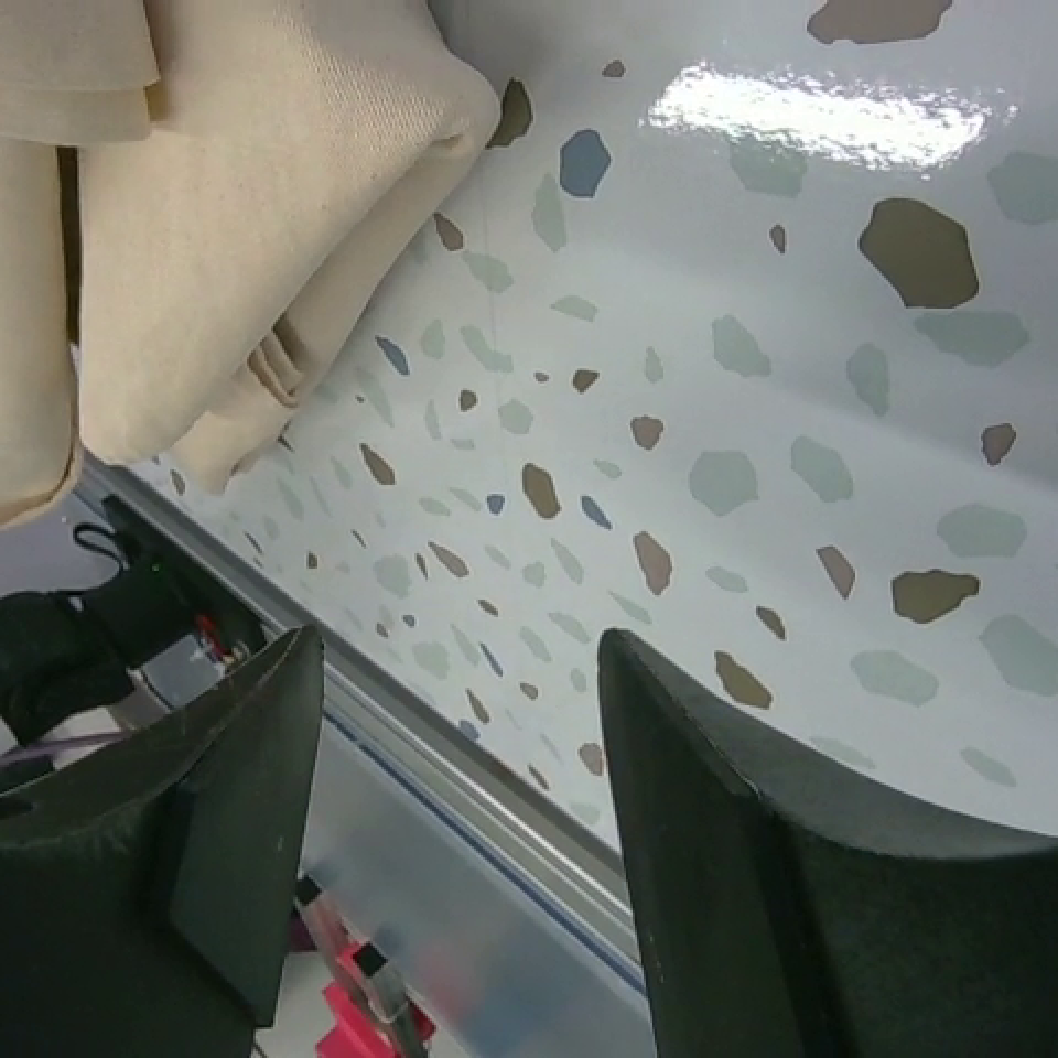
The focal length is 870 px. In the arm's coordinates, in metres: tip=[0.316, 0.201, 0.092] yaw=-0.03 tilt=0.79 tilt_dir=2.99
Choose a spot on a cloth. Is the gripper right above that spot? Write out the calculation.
Cloth: at (309, 126)
Spot straight below the gripper: (734, 432)
Error right in the image ≈ -0.064 m
Error up in the image ≈ 0.063 m
Image right, in the arm's axes = (cos(yaw), sin(yaw)) = (cos(-0.03), sin(-0.03)) = (1.000, -0.030)
Image up, in the arm's axes = (-sin(yaw), cos(yaw)) = (0.030, 1.000)
Move = error right · image right + error up · image up = -0.064 · (1.000, -0.030) + 0.063 · (0.030, 1.000) = (-0.062, 0.065) m
Target = tip + move = (0.316, 0.201) + (-0.062, 0.065) = (0.254, 0.266) m
Length of the move = √((-0.062)² + 0.065²) = 0.090 m
Lined up (within 0.02 m)? 0.090 ≥ 0.02, so no
